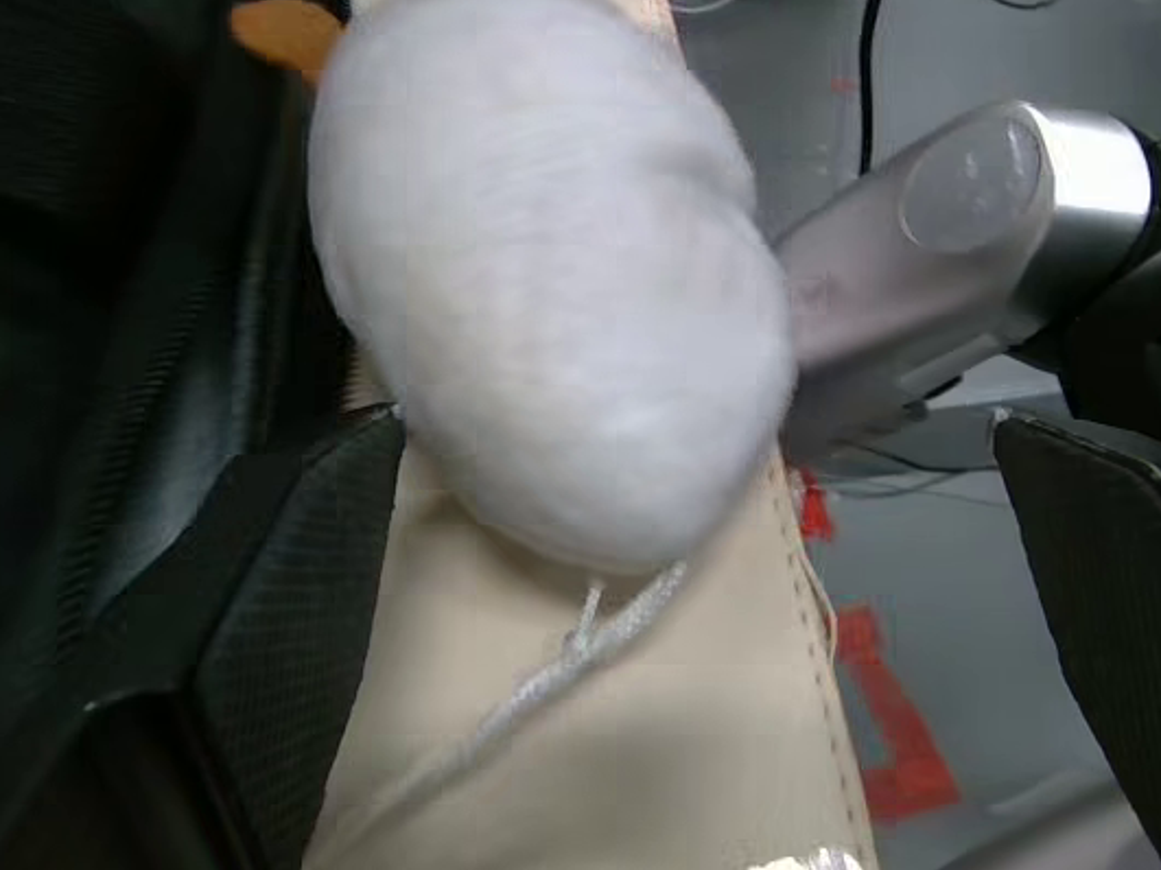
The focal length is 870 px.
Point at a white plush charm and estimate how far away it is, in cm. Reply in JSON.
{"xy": [552, 267], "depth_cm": 9.5}
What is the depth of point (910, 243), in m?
0.310
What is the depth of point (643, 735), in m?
0.107
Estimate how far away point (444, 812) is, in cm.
10.1
